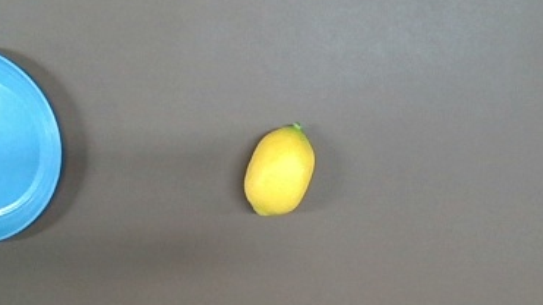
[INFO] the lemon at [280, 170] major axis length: 0.091 m
